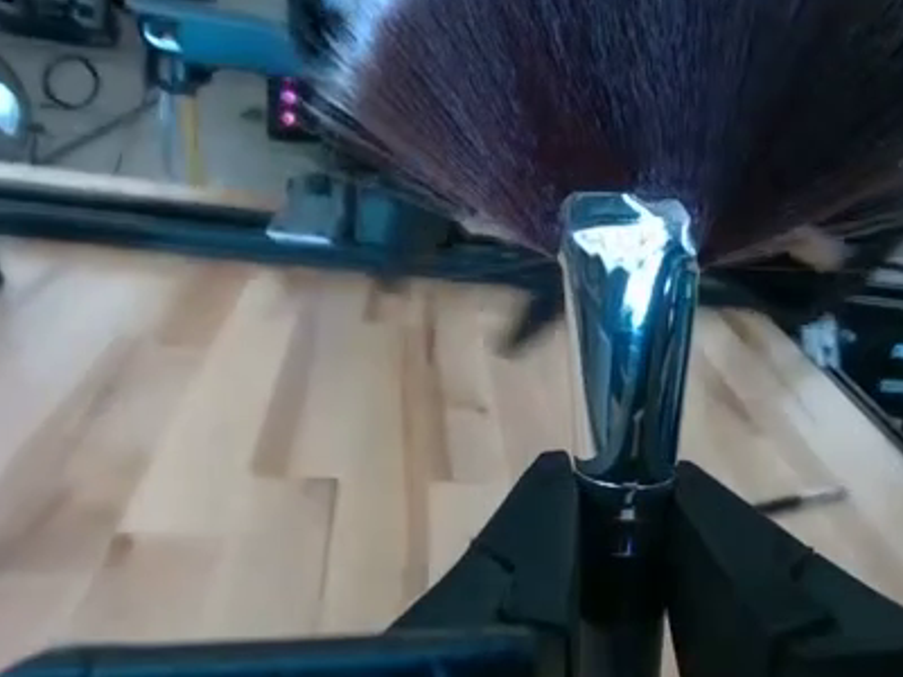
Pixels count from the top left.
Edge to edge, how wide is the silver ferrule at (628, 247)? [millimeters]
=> 15 mm
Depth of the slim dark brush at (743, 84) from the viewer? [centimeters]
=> 8.5 cm
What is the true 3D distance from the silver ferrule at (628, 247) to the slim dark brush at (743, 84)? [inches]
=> 0.9 in
